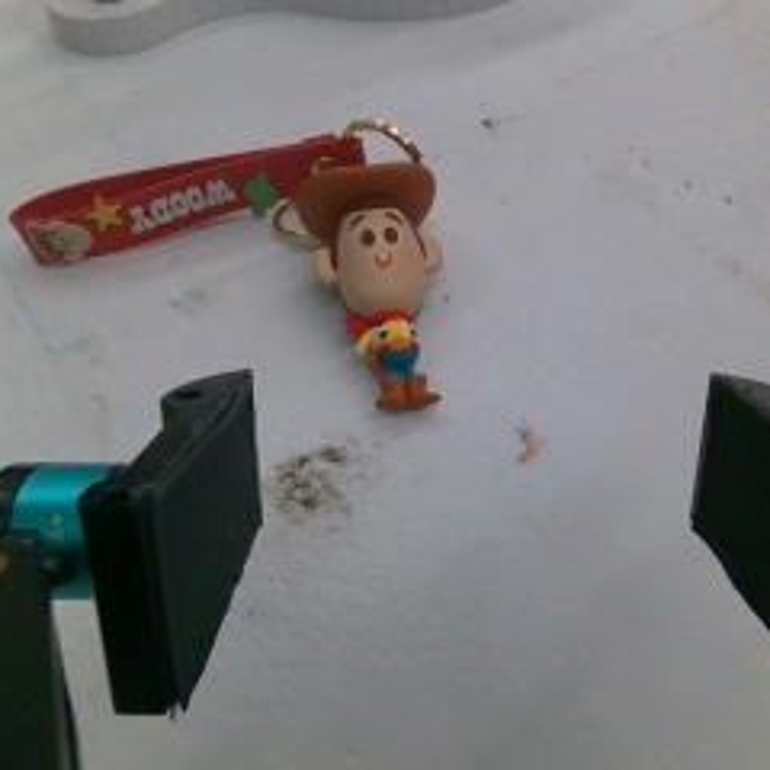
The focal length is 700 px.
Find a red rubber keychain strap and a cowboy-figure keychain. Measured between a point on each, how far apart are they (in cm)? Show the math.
Red rubber keychain strap: at (107, 216), depth: about 21.1 cm
Cowboy-figure keychain: at (360, 203), depth: about 19.4 cm
Gap in the image plane: about 7.8 cm
Depth gap = 21.1 - 19.4 = 1.7 cm
Straight-line distance = sqrt(gap in the image plane^2 + depth gap^2) = sqrt(7.8^2 + 1.7^2) = 8.0 cm
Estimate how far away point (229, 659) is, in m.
0.149
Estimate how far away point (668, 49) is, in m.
0.286
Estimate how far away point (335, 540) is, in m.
0.164
